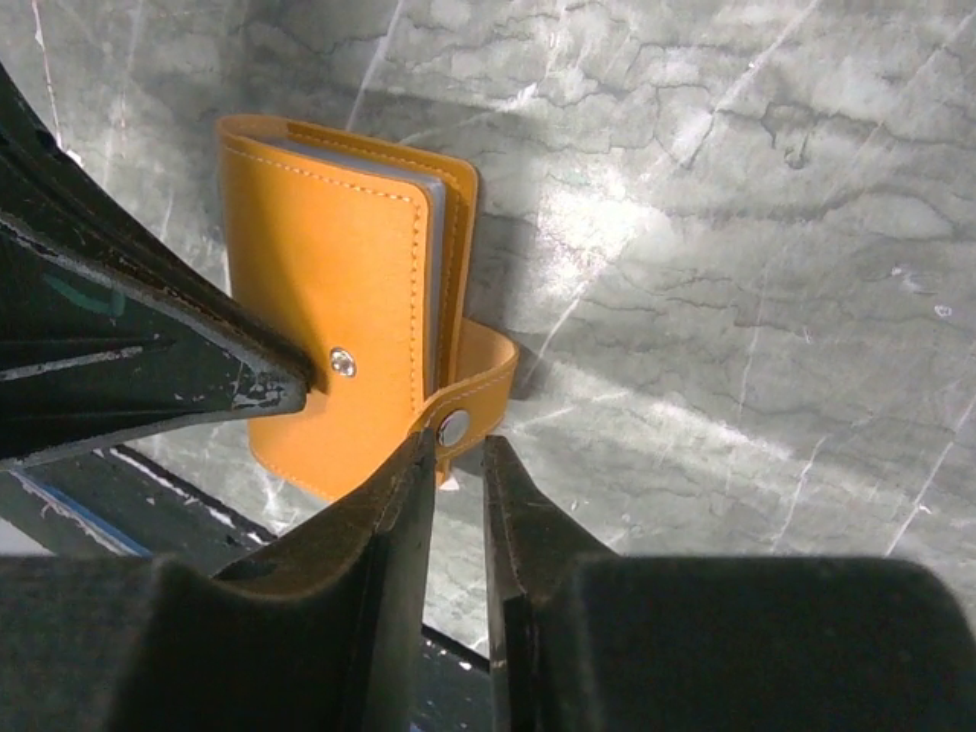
[request] Does the card holder at pixel (333, 305) appear on the left or right relative to the tool tip?
[reply] left
[request] Tell me the along-axis distance from the gripper's tips to the card holder at pixel (333, 305).
[reply] 3.4 cm
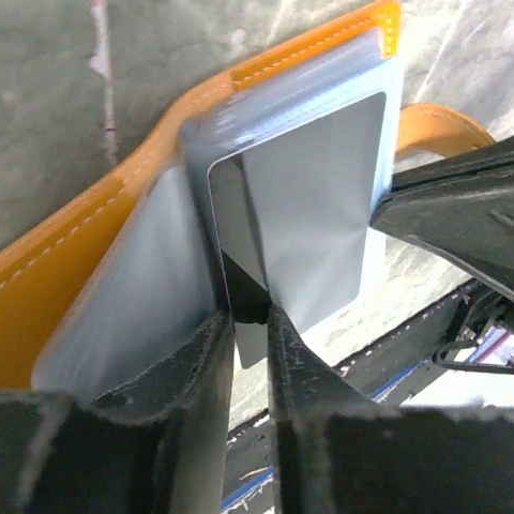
[request] Does the grey card at pixel (315, 203) appear on the left or right relative to the tool tip?
[reply] right
[request] Tell me the along-axis distance from the gripper's tips to the grey card at pixel (315, 203).
[reply] 1.7 cm
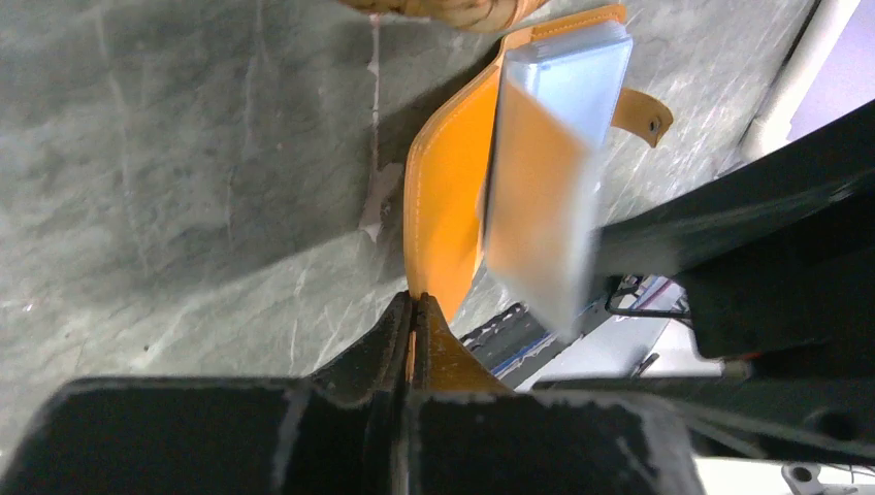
[request] Does the lining pocket at pixel (557, 174) appear on the left or right relative to the tool tip?
[reply] right
[request] Tell me the along-axis distance from the gripper's tips to the lining pocket at pixel (557, 174).
[reply] 3.0 cm
